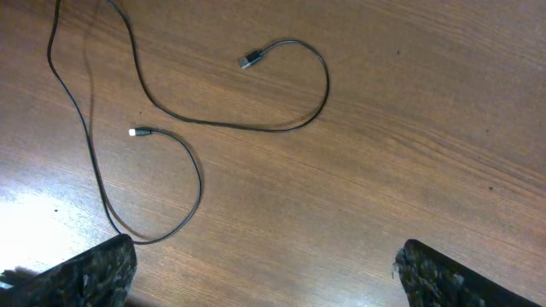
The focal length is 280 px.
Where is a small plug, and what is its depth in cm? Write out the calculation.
Pixel: (252, 58)
Opposite edges: (240, 65), (261, 52)
Apparent span = sqrt((261 - 240)**2 + (65 - 52)**2) = 25 px
True span ~ 3.3 cm
Depth = focal length * true span / apparent span = 280 * 3.3 / 25 = 37.0 cm
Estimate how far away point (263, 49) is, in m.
0.370
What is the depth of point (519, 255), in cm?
36.1
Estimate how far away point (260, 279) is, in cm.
35.4
